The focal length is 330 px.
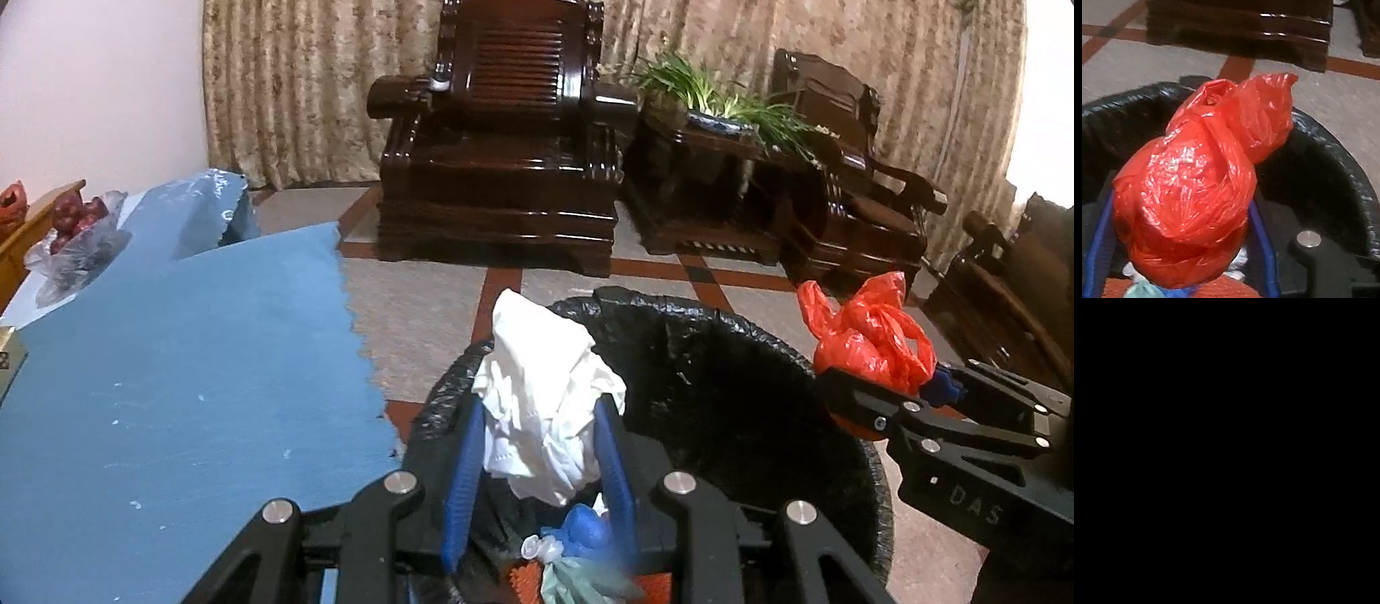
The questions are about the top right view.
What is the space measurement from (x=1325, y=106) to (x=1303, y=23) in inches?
12.81

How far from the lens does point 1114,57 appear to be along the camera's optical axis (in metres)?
1.340

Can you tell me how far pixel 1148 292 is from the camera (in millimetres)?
383

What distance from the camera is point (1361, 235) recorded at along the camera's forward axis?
0.231 meters

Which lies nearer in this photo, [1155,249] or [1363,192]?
[1155,249]

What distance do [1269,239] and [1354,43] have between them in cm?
157.5

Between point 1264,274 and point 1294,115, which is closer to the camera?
point 1264,274

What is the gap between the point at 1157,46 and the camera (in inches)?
55.25

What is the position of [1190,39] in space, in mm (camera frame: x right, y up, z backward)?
(-183, 503, -1442)

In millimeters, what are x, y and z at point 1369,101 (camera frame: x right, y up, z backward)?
(525, 158, -1145)

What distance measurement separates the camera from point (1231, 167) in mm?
103

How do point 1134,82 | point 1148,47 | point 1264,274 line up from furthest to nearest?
1. point 1148,47
2. point 1134,82
3. point 1264,274

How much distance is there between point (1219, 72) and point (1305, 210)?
1011 mm

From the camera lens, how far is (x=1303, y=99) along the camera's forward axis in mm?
1155

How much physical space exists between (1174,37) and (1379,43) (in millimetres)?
948

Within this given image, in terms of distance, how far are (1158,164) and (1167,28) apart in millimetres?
1368

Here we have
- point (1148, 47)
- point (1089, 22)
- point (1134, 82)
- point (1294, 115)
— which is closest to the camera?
point (1294, 115)

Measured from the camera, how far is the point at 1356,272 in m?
0.078

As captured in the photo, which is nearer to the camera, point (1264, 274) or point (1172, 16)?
point (1264, 274)

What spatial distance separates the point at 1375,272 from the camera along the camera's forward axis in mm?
79

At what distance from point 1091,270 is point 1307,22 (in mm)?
1232

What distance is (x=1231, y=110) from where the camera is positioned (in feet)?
0.388

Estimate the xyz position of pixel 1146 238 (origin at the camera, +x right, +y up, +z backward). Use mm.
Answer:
(-24, -27, -93)
